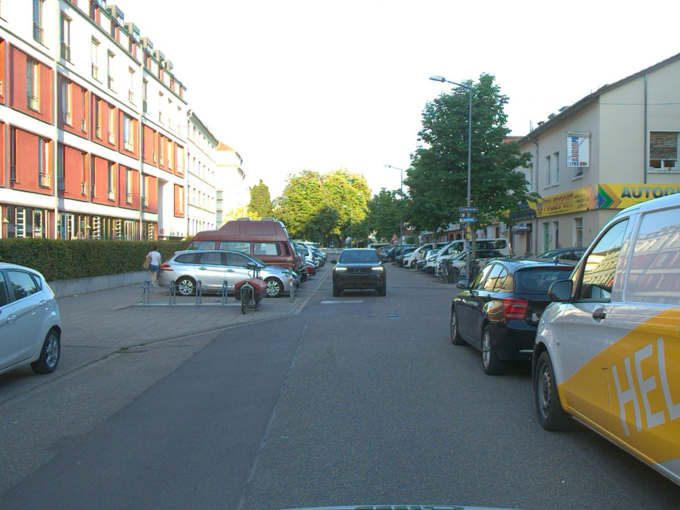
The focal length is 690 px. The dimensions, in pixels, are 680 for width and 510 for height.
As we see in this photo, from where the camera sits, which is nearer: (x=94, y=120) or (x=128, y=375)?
(x=128, y=375)

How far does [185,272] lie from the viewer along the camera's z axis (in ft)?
72.8

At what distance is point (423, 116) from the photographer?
34.1 metres

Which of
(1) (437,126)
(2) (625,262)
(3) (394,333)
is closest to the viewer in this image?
(2) (625,262)

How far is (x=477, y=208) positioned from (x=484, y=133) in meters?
5.65

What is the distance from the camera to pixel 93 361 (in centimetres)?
1058

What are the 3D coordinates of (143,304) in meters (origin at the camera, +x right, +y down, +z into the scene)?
(-5.22, 1.26, 18.56)

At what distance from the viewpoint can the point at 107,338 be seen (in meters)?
12.7

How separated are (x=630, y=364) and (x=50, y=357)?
7766mm

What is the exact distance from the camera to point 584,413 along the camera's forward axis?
5237mm

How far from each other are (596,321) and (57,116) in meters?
36.7

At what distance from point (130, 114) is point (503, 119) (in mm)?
27926

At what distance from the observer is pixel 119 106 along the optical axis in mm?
46796

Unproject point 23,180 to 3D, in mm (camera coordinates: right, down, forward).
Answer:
(-14972, -3376, 33226)

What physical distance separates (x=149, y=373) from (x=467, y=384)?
4203 millimetres

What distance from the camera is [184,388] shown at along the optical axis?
807cm

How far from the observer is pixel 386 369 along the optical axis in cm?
885

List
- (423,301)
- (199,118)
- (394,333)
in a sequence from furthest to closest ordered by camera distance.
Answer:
(199,118), (423,301), (394,333)

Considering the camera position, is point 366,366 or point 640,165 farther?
point 640,165

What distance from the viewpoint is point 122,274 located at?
26224 mm

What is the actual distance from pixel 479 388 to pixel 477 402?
2.64 feet

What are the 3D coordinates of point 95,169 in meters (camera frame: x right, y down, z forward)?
(-14.92, -4.96, 42.72)

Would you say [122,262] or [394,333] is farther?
[122,262]
